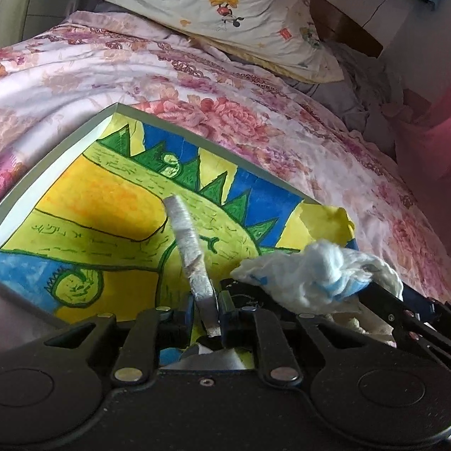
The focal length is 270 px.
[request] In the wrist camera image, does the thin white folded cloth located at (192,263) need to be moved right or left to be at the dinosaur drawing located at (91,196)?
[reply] left
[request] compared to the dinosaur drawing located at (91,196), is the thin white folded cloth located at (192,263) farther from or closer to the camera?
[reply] closer
